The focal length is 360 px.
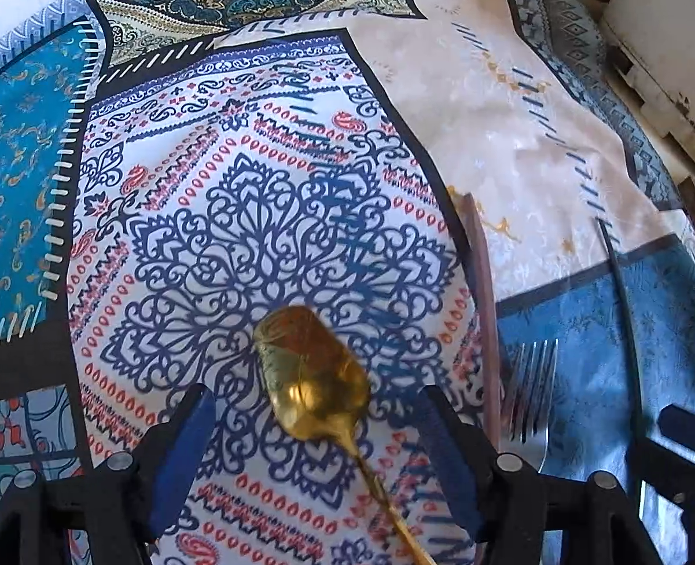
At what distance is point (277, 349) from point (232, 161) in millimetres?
91

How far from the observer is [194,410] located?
0.290 feet

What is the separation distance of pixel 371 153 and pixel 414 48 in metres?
0.105

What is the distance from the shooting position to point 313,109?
16.4cm

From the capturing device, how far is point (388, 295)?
13.3 centimetres

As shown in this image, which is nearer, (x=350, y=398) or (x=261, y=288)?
(x=350, y=398)

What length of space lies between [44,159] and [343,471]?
0.750 feet

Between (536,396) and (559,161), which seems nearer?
(536,396)

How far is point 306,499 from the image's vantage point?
0.348 ft

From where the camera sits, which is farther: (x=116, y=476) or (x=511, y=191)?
(x=511, y=191)

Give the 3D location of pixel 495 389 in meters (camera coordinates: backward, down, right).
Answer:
(-0.124, 0.040, 0.057)

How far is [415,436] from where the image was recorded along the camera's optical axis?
0.385 ft

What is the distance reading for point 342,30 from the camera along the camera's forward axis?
0.625 feet

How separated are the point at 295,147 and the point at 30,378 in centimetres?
16.2

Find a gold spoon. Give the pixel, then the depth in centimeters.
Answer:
[311, 374], 10.9 centimeters

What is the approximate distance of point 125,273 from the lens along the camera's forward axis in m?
0.127

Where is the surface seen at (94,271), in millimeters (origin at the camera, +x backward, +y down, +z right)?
(-124, -6, -107)

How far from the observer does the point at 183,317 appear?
0.405 ft
